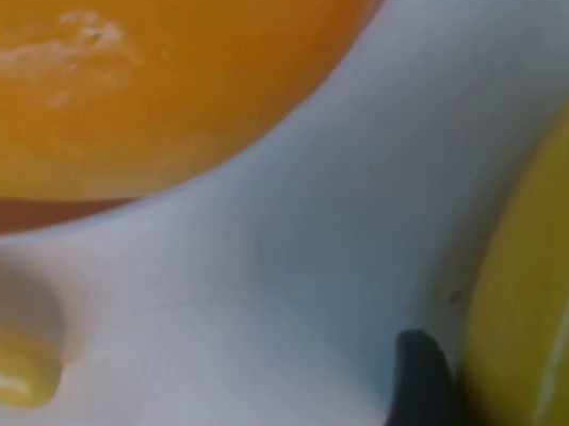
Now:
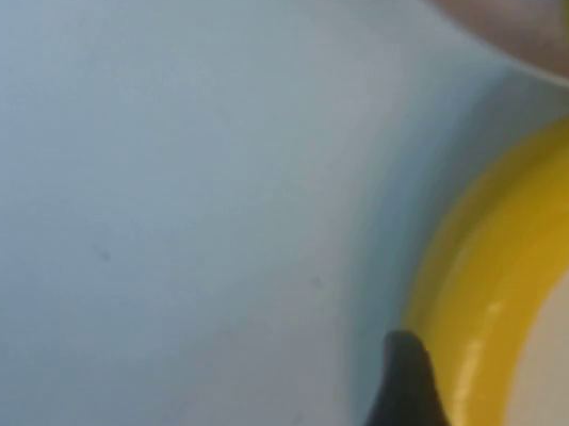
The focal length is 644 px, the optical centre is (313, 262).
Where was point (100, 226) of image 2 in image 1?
out of view
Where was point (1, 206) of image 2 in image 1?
out of view
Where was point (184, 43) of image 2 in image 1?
out of view
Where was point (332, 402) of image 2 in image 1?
out of view
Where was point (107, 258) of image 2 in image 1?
out of view
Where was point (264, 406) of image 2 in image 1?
out of view
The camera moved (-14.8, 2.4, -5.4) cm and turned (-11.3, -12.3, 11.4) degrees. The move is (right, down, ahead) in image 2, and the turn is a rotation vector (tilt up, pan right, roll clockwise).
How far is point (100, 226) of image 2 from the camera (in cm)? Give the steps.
In image 1: out of view, so can't triangulate
Depth by eye ≈ 27.9 cm
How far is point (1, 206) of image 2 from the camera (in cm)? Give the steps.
In image 1: out of view, so can't triangulate
Depth by eye ≈ 29.2 cm
